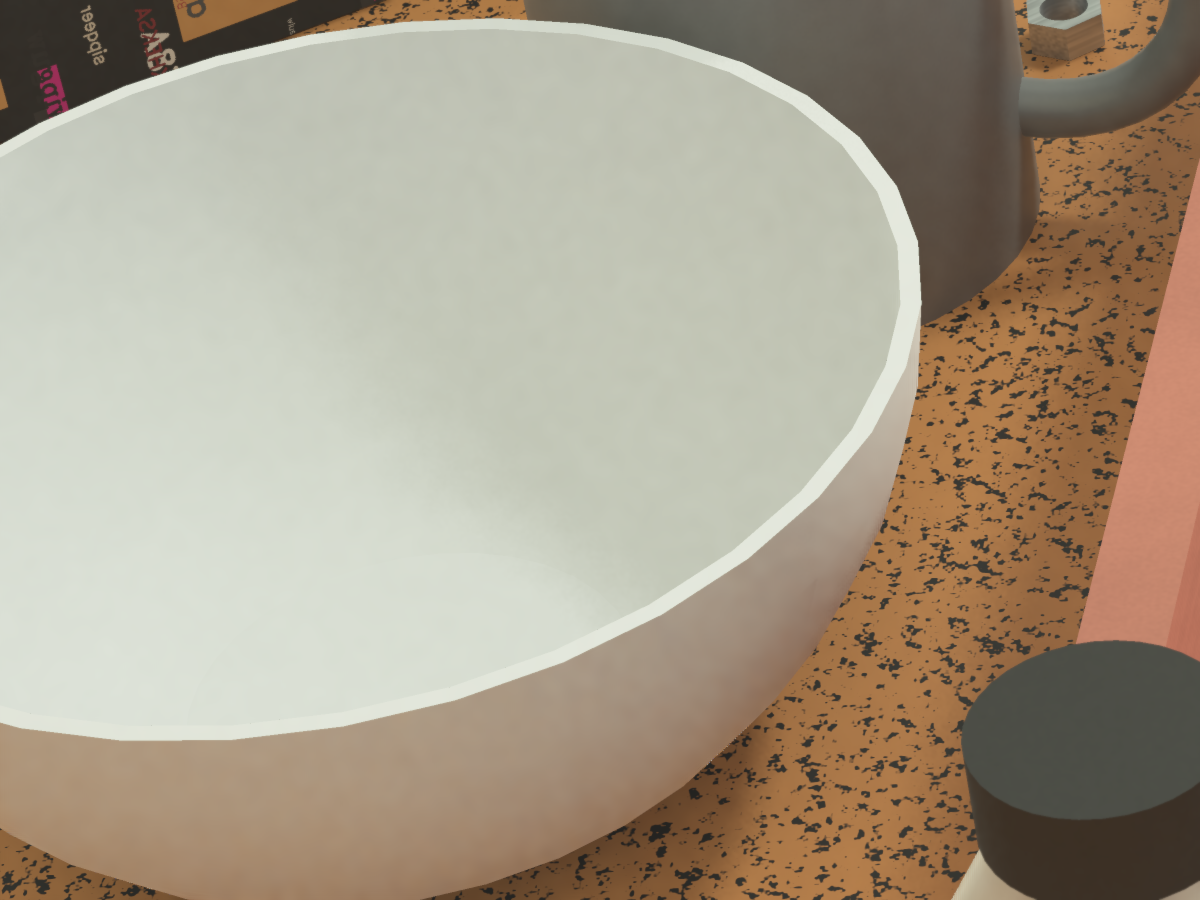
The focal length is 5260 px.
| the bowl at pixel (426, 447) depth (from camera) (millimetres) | 841 |
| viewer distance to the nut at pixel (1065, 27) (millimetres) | 917 |
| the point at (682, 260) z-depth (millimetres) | 824 |
